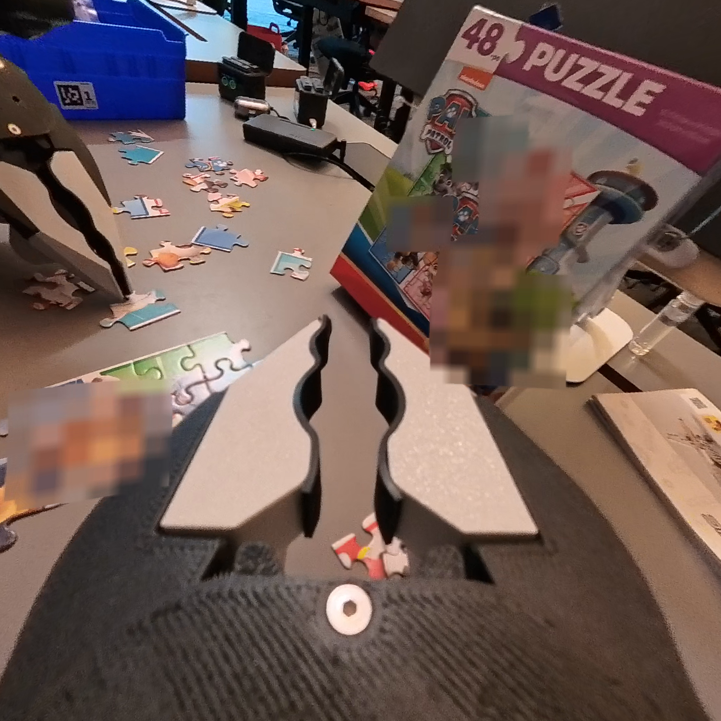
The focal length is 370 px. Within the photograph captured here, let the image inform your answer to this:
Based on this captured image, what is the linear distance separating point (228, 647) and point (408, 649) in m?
0.022

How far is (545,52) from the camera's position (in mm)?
217

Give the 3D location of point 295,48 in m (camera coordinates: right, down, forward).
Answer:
(-0.657, -3.074, 3.545)

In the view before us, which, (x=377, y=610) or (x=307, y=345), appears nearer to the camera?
(x=377, y=610)

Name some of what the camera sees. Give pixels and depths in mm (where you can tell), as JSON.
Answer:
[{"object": "blue bin", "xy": [115, 70], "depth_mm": 445}, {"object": "puzzle box", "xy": [578, 180]}, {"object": "booklet", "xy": [697, 485], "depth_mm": 284}]

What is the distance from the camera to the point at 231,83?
605 mm

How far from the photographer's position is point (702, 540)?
0.827 ft

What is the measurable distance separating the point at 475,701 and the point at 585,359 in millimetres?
378

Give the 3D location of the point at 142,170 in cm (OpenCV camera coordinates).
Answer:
(-25.4, -22.1, 41.6)

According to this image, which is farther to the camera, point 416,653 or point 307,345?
point 307,345

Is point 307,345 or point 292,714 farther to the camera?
point 307,345

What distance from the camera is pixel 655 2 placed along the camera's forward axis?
23.2cm

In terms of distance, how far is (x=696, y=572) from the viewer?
0.244m

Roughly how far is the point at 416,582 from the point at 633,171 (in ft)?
0.774

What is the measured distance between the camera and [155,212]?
36.7 centimetres

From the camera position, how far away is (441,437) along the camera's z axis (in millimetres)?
82

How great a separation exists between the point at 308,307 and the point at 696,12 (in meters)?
0.312

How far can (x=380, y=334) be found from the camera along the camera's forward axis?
122 mm
